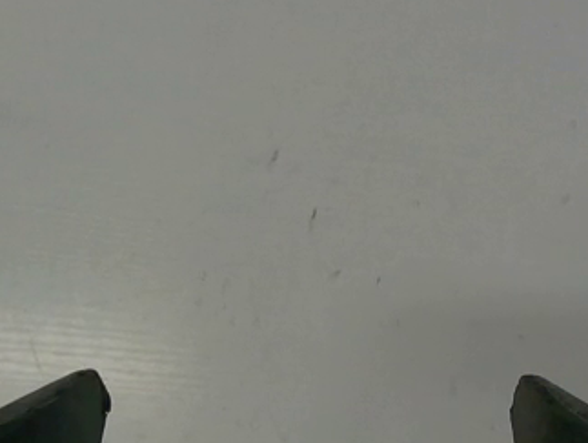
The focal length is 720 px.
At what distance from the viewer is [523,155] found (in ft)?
1.136

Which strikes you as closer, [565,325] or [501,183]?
[565,325]

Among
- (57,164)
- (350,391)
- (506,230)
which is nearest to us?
(350,391)

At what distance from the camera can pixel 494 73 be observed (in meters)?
0.362

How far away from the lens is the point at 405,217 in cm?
33.8

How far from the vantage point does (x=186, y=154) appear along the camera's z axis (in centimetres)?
35.4

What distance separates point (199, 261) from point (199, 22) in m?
0.126

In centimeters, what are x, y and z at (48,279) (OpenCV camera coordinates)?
(-11.4, 2.8, 33.6)

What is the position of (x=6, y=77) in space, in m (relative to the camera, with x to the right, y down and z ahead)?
(-0.143, -0.071, 0.373)

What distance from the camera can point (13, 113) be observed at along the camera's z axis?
36.6 cm

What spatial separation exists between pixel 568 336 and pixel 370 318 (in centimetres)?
9.1

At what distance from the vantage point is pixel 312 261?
33.3 cm

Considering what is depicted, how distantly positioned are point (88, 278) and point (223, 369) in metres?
0.077

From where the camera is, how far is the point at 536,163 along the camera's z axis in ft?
1.130

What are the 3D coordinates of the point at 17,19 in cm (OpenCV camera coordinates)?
(-14.1, -10.2, 38.4)

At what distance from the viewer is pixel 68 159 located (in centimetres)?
35.6

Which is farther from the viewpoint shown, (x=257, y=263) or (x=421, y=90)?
(x=421, y=90)

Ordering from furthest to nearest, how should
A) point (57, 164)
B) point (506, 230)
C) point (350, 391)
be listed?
point (57, 164)
point (506, 230)
point (350, 391)

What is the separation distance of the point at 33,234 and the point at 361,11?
0.196 metres

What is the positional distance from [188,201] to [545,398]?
246 mm

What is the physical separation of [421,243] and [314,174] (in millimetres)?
61

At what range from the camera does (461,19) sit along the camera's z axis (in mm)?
373
